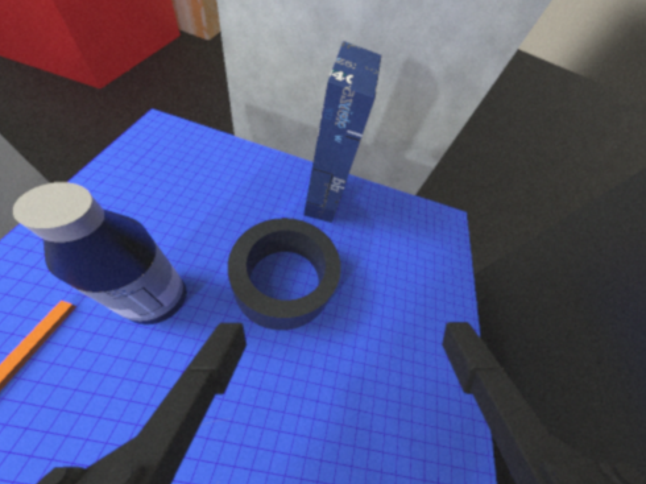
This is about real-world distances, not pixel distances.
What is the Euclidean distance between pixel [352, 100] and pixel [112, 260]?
20.1 cm
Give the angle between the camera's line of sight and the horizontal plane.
57°
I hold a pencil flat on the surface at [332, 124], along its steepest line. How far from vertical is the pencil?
0°
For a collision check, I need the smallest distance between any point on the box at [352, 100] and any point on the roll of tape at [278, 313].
4.2 cm
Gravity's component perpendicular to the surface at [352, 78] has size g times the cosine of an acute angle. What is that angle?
0°
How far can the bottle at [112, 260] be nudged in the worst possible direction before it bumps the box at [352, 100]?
15.5 cm
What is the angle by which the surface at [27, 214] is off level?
0°
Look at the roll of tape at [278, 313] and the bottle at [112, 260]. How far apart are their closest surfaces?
4.3 cm
